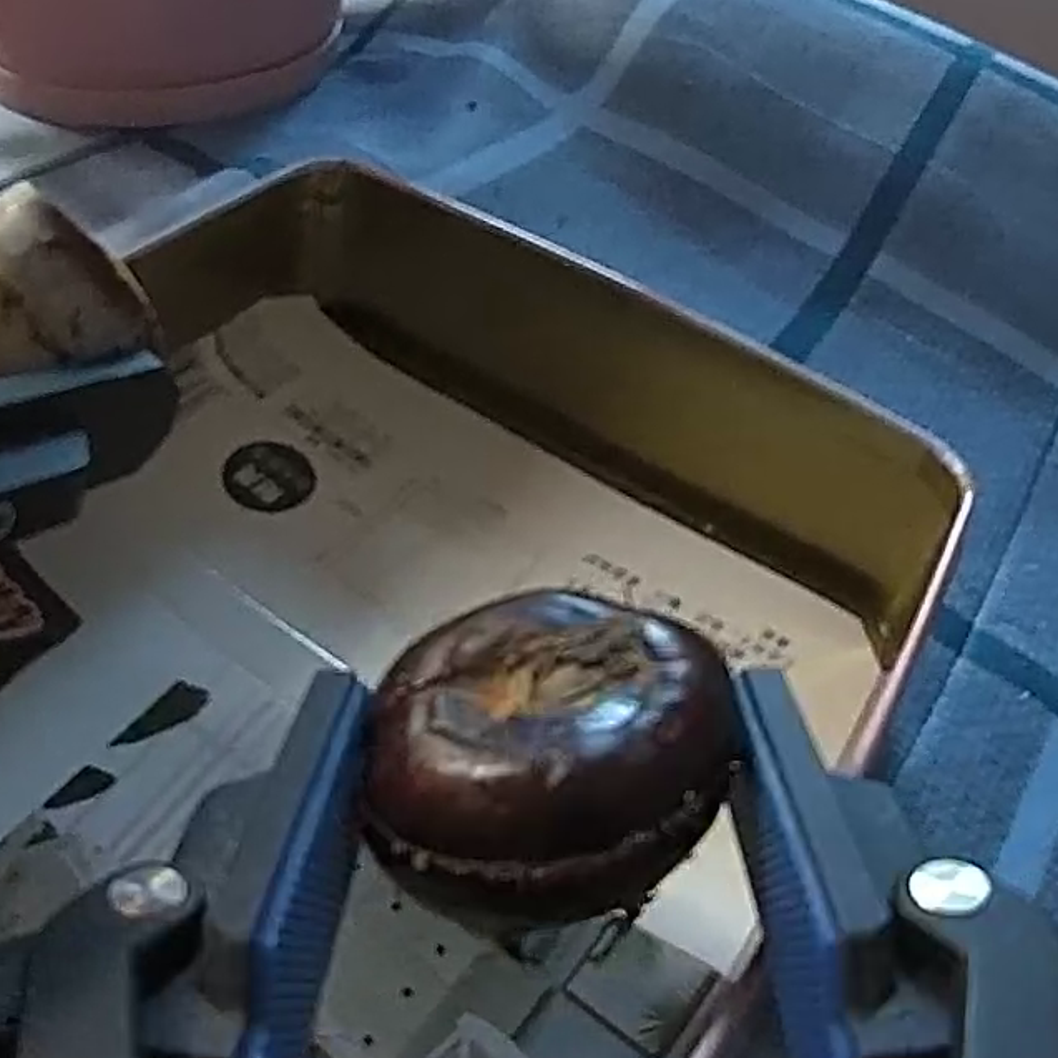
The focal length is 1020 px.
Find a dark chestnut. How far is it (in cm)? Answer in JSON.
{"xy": [555, 738], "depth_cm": 9.7}
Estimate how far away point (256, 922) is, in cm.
7.1
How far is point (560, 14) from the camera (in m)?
0.346
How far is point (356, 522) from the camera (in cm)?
19.6
